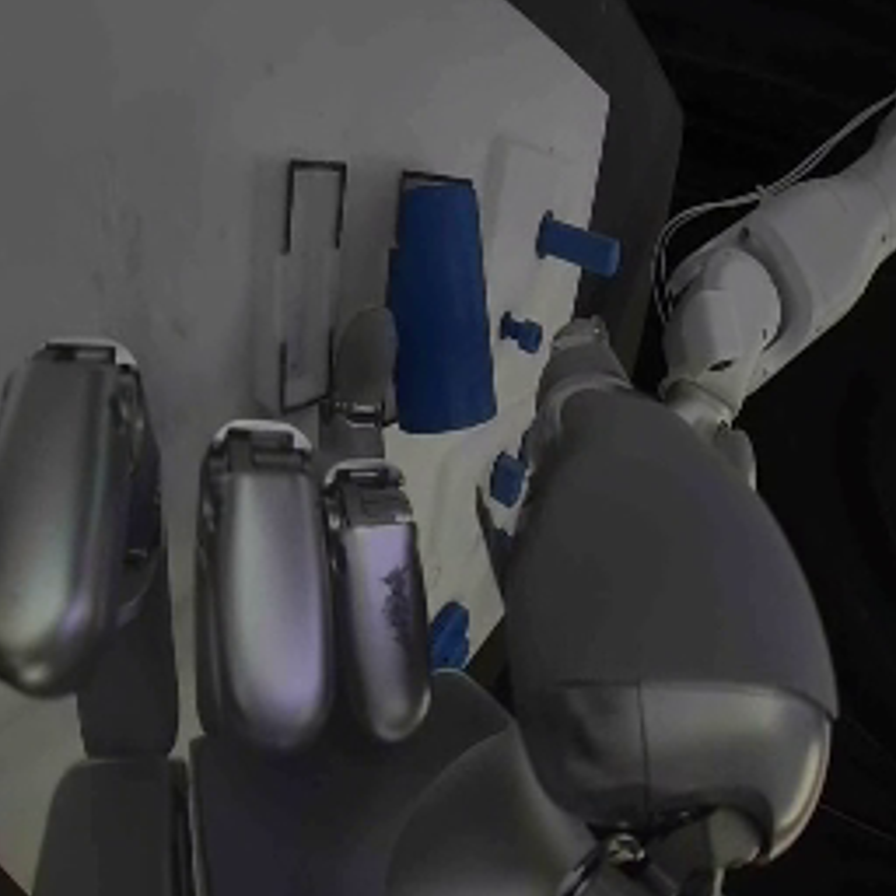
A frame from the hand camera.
Prompt: Before I do anything, I need to know how wide the blue block is. Roughly is fine. Reply in plain English.
Response: The true width of the blue block is 30 mm.

Prompt: Give me the range from the camera to the blue block. Roughly is fine. Reply in plain English.
Response: The blue block has a depth from the camera of 141 mm.

